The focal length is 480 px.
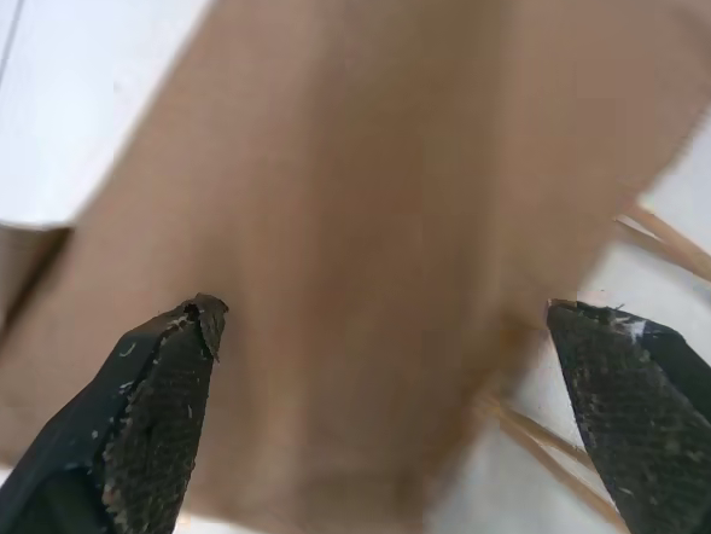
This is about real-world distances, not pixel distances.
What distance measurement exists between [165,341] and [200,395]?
18 mm

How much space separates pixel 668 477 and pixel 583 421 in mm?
22

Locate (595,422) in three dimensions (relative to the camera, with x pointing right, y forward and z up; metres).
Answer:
(0.042, 0.084, -0.027)

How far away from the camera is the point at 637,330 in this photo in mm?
77

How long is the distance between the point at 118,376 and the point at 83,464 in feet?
0.045

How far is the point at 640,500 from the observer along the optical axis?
0.072 m

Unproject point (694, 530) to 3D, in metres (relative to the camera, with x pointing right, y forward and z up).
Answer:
(0.044, 0.061, -0.034)

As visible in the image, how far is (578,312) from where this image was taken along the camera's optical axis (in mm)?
92

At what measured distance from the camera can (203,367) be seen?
0.090m

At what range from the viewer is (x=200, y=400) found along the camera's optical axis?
0.288 ft

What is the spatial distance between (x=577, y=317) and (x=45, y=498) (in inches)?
3.50

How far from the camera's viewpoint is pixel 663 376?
0.068 meters

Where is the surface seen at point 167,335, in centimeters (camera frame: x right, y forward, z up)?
(-3.0, 7.6, -1.1)

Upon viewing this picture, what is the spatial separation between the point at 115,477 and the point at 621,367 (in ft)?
0.251

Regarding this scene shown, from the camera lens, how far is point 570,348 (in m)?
0.094

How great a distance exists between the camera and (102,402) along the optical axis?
0.061 m

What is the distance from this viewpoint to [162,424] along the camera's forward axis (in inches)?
2.76

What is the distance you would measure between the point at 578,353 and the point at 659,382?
2.2 centimetres
